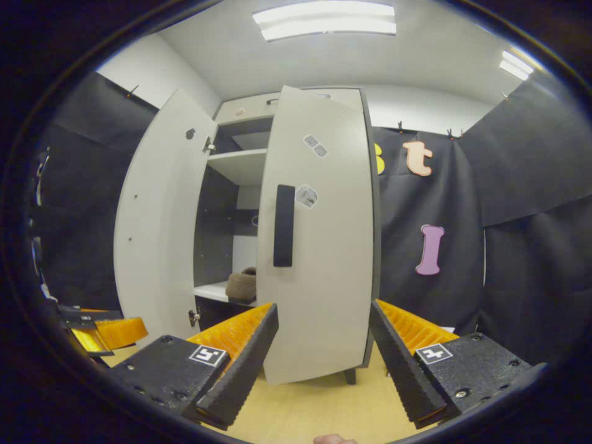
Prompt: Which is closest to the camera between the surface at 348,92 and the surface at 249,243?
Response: surface at 348,92

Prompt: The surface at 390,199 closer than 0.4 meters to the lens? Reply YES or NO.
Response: NO

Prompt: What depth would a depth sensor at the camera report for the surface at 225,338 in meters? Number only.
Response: 0.089

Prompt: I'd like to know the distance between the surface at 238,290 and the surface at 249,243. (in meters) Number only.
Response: 0.321

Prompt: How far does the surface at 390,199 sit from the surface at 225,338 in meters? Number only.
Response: 0.936

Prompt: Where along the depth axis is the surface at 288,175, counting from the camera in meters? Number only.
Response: 0.316

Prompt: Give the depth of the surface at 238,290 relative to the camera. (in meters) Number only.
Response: 0.394

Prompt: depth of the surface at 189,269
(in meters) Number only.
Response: 0.437

